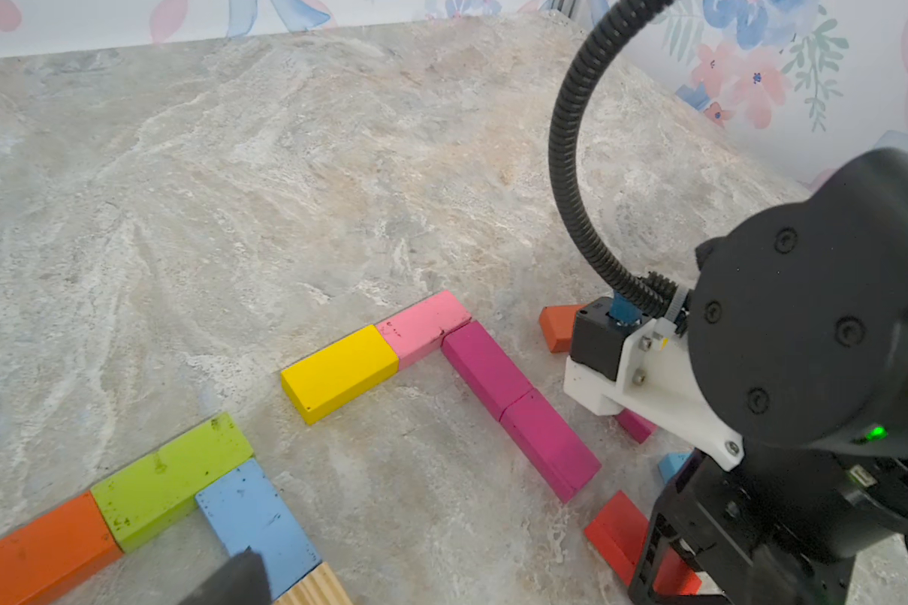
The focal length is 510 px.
(1) Confirm or deny: the green block seen at (170,481) is wider than 10 mm. (yes/no)
Solution: Yes
(2) Need the closer of the yellow block seen at (339,373) and the blue block seen at (257,516) to the camera.
Solution: The blue block
(3) What's the depth of the loose orange block seen at (556,326) in this frame (millimetres)?
Solution: 349 mm
(4) If I'm looking through this camera, how far away is the pink block seen at (423,326) (millimetres)?
Solution: 319 mm
